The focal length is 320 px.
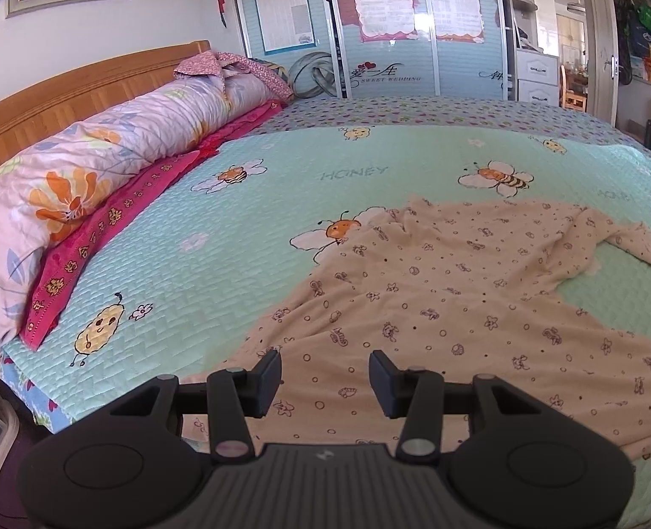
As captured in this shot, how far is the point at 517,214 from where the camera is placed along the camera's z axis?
0.39 m

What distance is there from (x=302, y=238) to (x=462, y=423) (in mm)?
303

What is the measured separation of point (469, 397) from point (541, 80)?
2.62m

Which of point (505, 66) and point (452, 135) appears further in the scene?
point (505, 66)

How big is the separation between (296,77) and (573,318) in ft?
8.12

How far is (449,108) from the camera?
1.05 m

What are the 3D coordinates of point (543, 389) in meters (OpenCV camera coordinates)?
(0.170, 0.094, 0.187)

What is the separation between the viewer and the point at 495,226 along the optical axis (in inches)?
14.62

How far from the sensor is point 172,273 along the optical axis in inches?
15.72

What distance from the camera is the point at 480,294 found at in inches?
10.87

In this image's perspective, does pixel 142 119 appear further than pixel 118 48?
No

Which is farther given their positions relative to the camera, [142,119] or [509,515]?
[142,119]

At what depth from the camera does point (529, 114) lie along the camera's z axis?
3.214 ft

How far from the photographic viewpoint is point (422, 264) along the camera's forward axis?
1.091ft

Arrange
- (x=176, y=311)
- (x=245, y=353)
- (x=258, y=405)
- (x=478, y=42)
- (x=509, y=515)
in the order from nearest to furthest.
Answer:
(x=509, y=515), (x=258, y=405), (x=245, y=353), (x=176, y=311), (x=478, y=42)

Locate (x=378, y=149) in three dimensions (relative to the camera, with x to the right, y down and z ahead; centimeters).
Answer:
(11.9, -26.2, 68.0)

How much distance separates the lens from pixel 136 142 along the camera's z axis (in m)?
0.61

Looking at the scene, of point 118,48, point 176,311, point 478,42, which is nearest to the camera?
point 176,311

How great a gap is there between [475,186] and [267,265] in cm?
36.6

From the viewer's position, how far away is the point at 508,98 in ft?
6.10

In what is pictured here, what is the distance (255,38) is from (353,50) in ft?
2.55

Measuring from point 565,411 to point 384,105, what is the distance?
124.7cm

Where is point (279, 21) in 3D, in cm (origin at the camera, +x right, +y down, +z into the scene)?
(-34.6, -185.1, 185.5)
